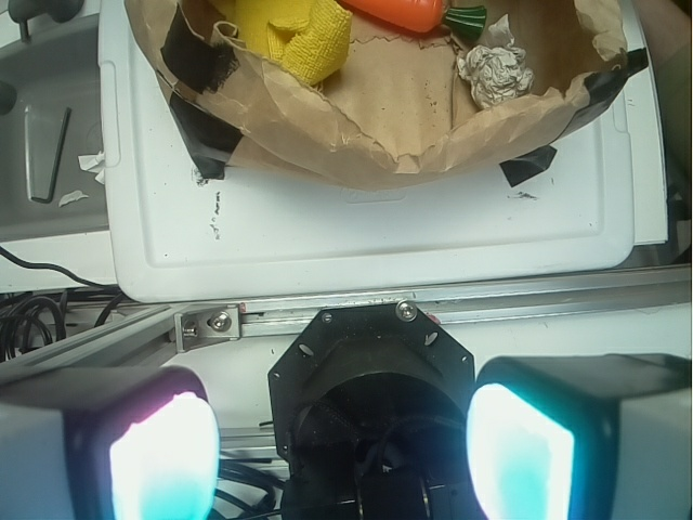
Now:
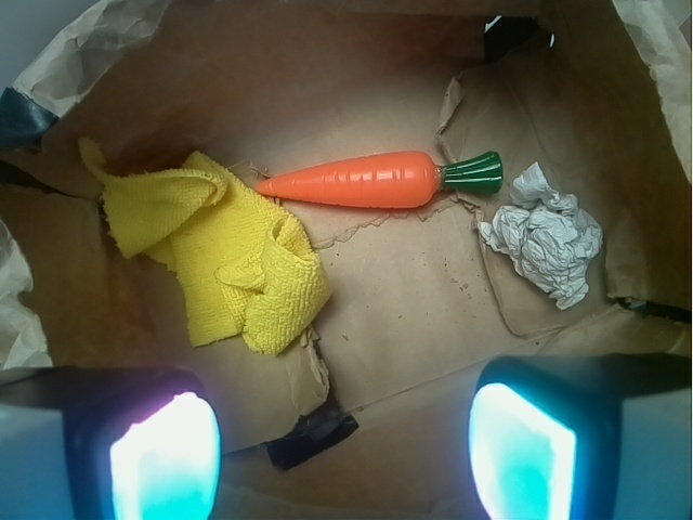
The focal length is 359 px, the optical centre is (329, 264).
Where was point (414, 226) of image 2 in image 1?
[413, 50]
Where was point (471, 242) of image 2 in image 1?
[449, 74]
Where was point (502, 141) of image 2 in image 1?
[493, 12]
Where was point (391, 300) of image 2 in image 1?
[381, 94]
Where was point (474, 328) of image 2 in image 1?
[431, 130]
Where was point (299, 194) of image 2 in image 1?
out of view
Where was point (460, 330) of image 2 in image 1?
[421, 129]
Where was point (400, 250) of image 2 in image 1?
[398, 63]
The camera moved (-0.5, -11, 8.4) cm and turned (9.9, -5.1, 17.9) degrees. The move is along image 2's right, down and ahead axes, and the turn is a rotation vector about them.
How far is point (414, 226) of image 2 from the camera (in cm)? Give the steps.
Match in image 1: (413, 50)
Lens distortion: too large to triangulate
Depth: about 19.8 cm
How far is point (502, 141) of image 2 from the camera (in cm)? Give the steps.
Match in image 1: (493, 12)
Lens distortion: too large to triangulate
Depth: about 18.9 cm
